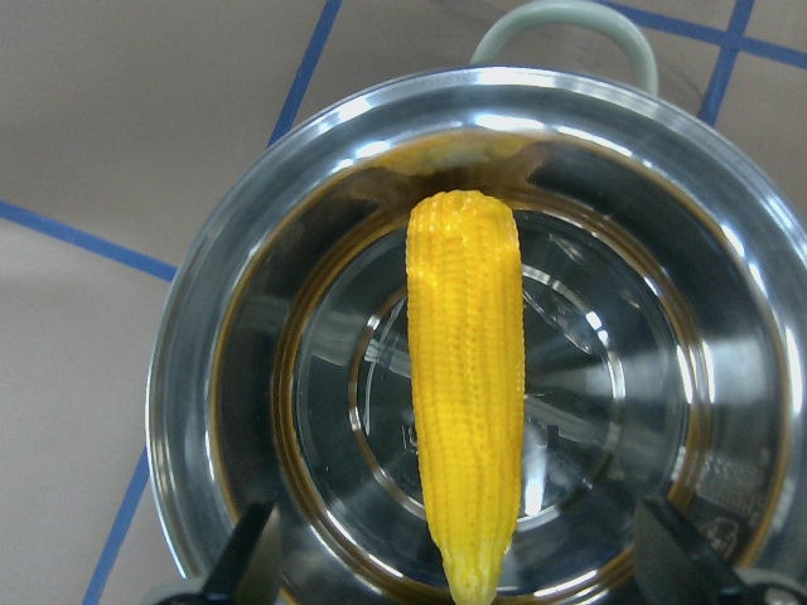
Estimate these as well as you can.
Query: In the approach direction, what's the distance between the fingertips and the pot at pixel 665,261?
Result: The pot at pixel 665,261: 0.086 m.
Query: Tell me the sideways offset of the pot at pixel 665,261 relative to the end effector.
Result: Roughly 0.093 m right.
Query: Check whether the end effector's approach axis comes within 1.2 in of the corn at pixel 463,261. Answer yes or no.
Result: No
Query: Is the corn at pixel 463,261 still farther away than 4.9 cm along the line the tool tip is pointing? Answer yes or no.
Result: Yes
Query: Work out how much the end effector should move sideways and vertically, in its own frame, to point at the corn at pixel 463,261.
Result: Shift 0.010 m right and 0.067 m up.
